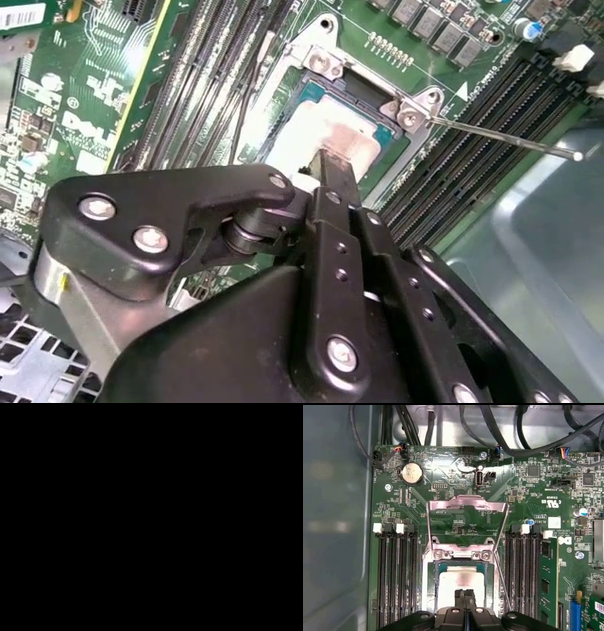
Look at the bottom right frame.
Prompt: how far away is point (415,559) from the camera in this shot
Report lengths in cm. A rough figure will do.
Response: ~18 cm

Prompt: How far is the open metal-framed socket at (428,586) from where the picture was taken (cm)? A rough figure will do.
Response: ~18 cm

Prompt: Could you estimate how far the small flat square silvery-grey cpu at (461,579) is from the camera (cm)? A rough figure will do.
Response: ~18 cm

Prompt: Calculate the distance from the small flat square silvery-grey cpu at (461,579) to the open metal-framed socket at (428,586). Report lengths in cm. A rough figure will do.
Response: ~3 cm

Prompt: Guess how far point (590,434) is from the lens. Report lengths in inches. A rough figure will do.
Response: ~7 in

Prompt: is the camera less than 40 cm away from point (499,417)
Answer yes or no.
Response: yes

